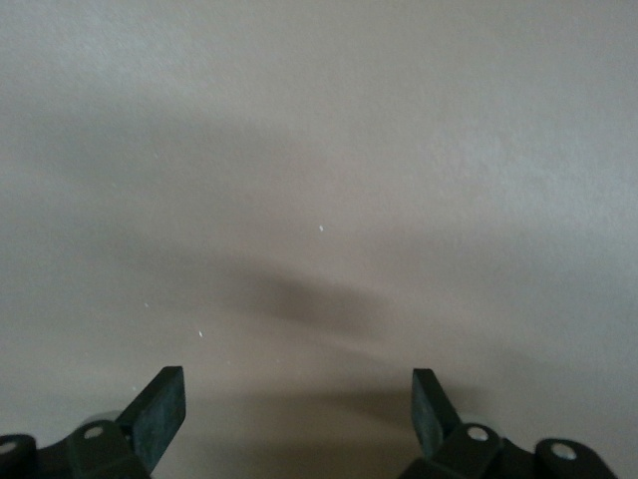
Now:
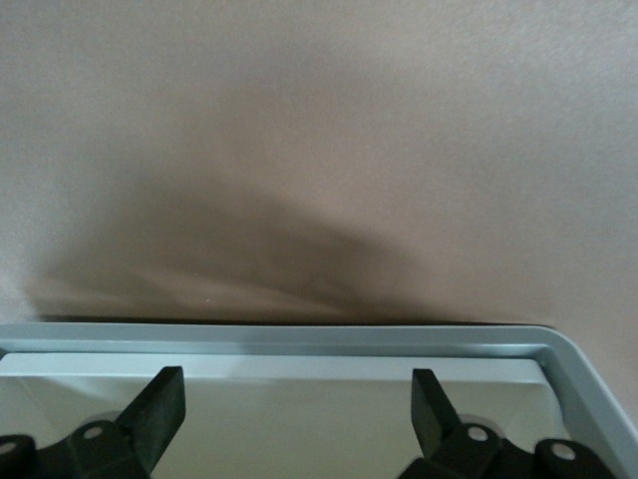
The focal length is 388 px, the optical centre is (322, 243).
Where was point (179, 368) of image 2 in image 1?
on the gripper
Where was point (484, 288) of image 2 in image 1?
out of view
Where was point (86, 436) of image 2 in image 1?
on the gripper
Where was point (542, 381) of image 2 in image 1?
out of view
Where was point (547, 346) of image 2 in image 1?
out of view
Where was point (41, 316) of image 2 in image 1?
out of view
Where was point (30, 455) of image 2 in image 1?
on the gripper
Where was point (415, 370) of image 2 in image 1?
on the gripper
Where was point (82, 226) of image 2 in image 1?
out of view
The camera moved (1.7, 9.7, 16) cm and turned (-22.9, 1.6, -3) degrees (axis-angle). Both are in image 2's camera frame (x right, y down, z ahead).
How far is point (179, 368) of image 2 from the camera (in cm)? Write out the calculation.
Match in image 1: it moves with the camera, so can't triangulate
Depth ≈ 14.6 cm
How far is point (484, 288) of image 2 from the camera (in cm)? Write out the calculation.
Match in image 1: out of view, so can't triangulate
Depth ≈ 17.1 cm
